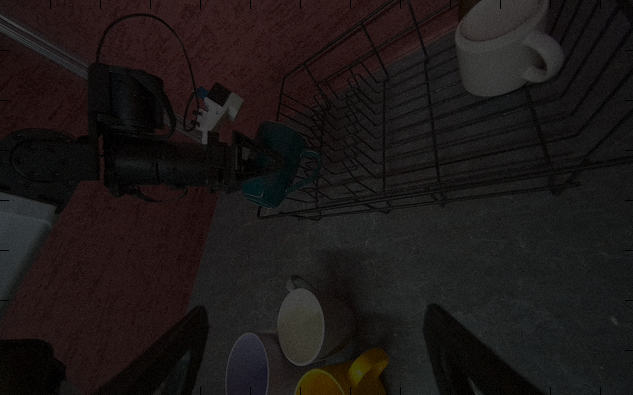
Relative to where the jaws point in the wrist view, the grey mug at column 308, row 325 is 0.236 meters down.
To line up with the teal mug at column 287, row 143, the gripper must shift left.
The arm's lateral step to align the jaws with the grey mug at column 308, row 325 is 0.003 meters to the left.
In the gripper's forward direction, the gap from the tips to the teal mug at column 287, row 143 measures 0.266 meters.
